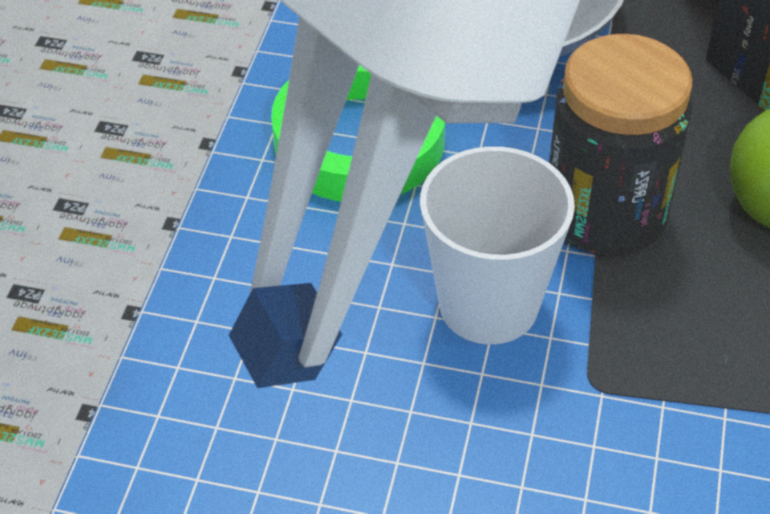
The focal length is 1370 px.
<question>The cup @ 494,222 — depth?</question>
<answer>0.764 m</answer>
<question>Can you tell how far the spot at pixel 76,39 is from the camera?</question>
<answer>2.166 m</answer>
<question>Quick one: depth of the block @ 276,334?</question>
<answer>0.390 m</answer>
<question>How far does the spot at pixel 501,133 lie from the point of view of this shot?</question>
<answer>0.863 m</answer>
<question>I'd like the distance from the camera to the spot at pixel 639,151.</question>
<answer>0.723 m</answer>
<question>How far away does the jar @ 621,140 sit from the point where this was shot?</question>
<answer>0.721 m</answer>
<question>Distance of the spot at pixel 664,500 from the lens?</question>
<answer>0.690 m</answer>
<question>From the camera, how far is the spot at pixel 641,55?</question>
<answer>0.738 m</answer>
